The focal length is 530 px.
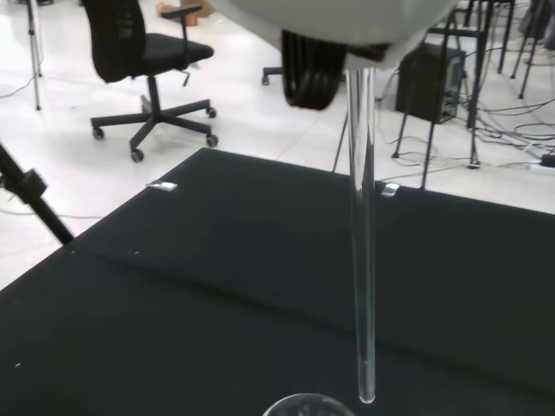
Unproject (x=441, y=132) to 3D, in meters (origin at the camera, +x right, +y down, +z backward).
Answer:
(0.836, -0.384, -2.748)

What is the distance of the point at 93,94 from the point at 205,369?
3.095 metres

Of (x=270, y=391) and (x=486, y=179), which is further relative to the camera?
(x=486, y=179)

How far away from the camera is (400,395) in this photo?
49.1 centimetres

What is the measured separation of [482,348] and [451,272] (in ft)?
0.400

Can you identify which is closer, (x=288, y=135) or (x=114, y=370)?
(x=114, y=370)

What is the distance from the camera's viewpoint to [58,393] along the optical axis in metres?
0.499

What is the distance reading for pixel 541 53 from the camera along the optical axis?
12.564 feet

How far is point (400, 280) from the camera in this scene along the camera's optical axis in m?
0.630

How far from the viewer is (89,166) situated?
2.484 meters

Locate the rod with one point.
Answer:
(363, 243)

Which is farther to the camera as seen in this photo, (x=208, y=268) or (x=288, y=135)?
(x=288, y=135)

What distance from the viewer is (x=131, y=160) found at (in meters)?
2.529

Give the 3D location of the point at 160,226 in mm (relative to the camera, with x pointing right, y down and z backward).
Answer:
(-160, 26, -735)

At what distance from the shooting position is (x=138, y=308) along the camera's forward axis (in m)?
0.595

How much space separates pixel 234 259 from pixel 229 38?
12.767 ft

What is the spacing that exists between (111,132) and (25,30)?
2.515m

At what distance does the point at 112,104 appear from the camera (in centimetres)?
315.2
